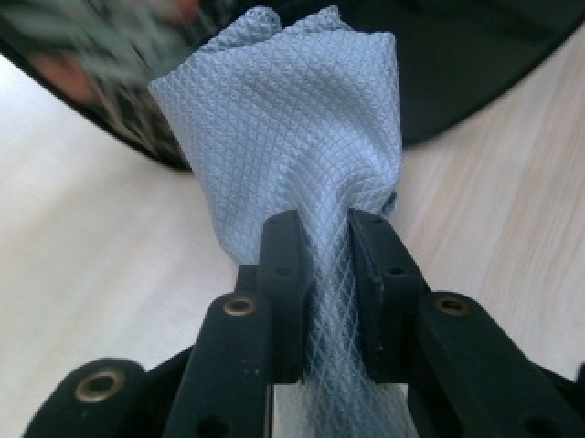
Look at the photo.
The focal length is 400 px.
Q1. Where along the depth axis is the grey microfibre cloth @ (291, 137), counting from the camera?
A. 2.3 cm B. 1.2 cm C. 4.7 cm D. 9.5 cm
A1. D.

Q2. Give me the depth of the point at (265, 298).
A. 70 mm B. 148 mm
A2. A.

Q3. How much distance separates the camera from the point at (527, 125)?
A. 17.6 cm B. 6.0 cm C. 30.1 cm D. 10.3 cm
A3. A.

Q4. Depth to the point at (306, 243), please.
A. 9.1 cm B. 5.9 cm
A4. A.

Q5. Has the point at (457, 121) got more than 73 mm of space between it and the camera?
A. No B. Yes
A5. B.

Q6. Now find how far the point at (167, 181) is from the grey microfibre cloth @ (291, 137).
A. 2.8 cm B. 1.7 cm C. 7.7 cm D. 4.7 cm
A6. C.

